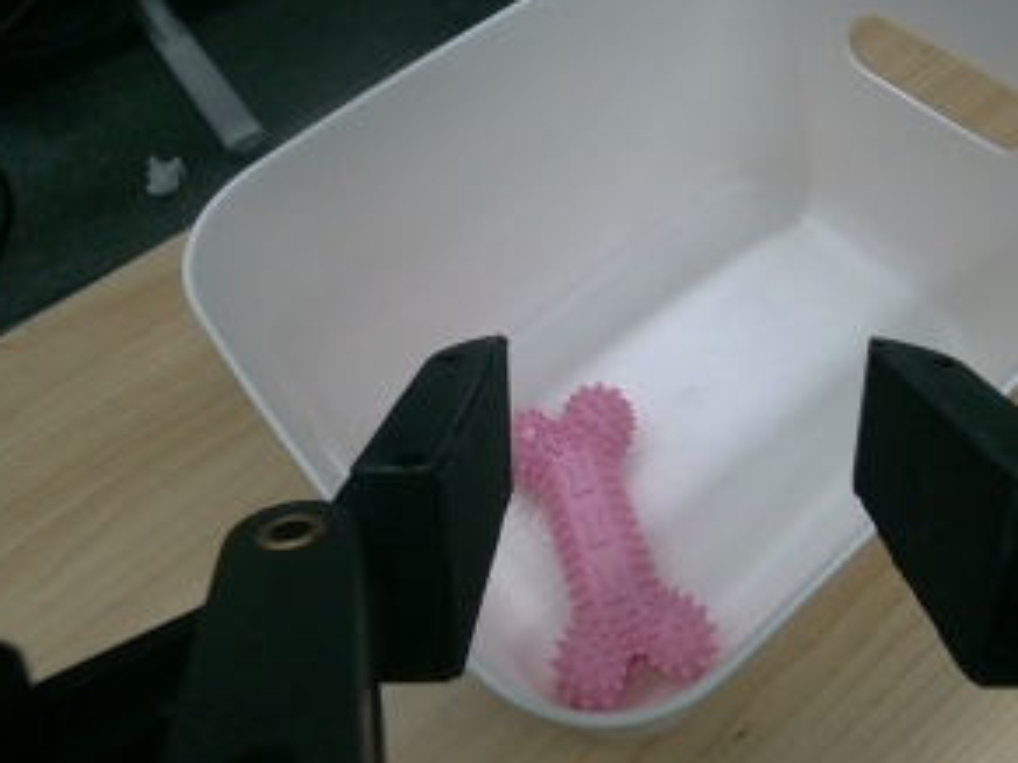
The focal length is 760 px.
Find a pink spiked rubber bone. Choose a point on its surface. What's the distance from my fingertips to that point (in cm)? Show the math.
Where the fingertips would meet: at (677, 404), depth ≈ 11.4 cm
Pink spiked rubber bone: at (613, 568), depth ≈ 26.8 cm
Forward = object depth − fingertip depth = 26.8 − 11.4 = 15.4 cm
Right of the fingertips ≈ -0.9 cm
Down from the fingertips ≈ 6.8 cm
Total distance = √(forward² + right² + down²) = √(15.4² + (-0.9)² + 6.8²) = 16.9 cm
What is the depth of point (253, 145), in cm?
132.2
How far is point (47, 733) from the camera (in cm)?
6.0
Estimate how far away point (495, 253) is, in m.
0.307
